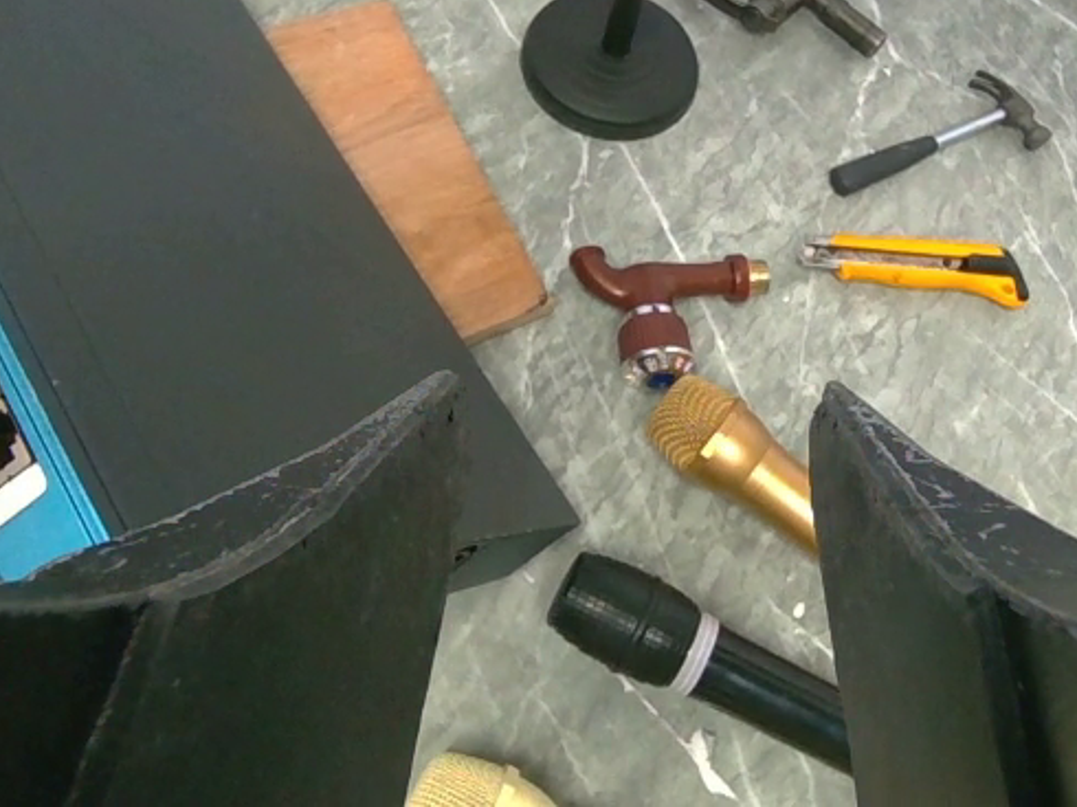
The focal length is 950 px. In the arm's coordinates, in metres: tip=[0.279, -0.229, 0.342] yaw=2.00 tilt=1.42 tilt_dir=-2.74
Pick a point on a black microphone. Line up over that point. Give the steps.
Black microphone: at (620, 614)
Where the gripper would land: (506, 682)
Offset right in the picture: about 0.045 m
Offset up in the picture: about 0.023 m
Picture right, in the arm's axes = (cos(yaw), sin(yaw)) = (cos(2.00), sin(2.00)) = (-0.416, 0.909)
Picture up, in the arm's axes = (-sin(yaw), cos(yaw)) = (-0.909, -0.416)
Move = offset right * picture right + offset up * picture up = 0.045 * (-0.416, 0.909) + 0.023 * (-0.909, -0.416) = (-0.040, 0.031) m
Target = tip + move = (0.279, -0.229) + (-0.040, 0.031) = (0.239, -0.198) m
Length of the move = sqrt((-0.040)^2 + 0.031^2) = 0.051 m
Lined up before the move (within 0.02 m)? 0.051 >= 0.02, so no
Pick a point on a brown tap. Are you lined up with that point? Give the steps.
Brown tap: at (651, 284)
Where the gripper would land: (506, 682)
Offset right in the picture: about 0.056 m
Offset up in the picture: about 0.197 m
Picture right, in the arm's axes = (cos(yaw), sin(yaw)) = (cos(2.00), sin(2.00)) = (-0.416, 0.909)
Picture up, in the arm's axes = (-sin(yaw), cos(yaw)) = (-0.909, -0.416)
Move = offset right * picture right + offset up * picture up = 0.056 * (-0.416, 0.909) + 0.197 * (-0.909, -0.416) = (-0.202, -0.031) m
Target = tip + move = (0.279, -0.229) + (-0.202, -0.031) = (0.077, -0.260) m
Length of the move = sqrt((-0.202)^2 + (-0.031)^2) = 0.204 m
Lined up (within 0.02 m)? 0.204 >= 0.02, so no
